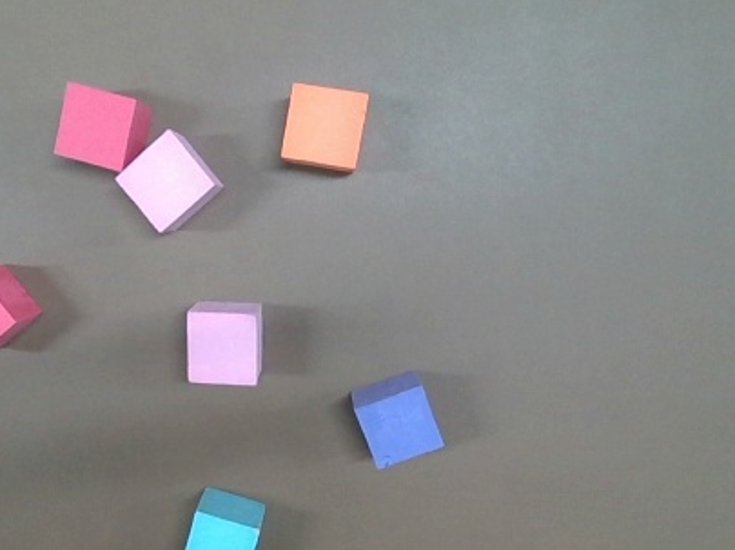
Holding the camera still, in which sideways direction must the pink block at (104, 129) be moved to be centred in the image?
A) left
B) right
B)
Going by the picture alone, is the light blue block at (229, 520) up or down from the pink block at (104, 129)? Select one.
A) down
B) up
A)
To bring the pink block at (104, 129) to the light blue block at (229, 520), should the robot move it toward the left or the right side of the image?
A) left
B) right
B)
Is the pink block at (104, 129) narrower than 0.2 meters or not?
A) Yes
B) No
A)
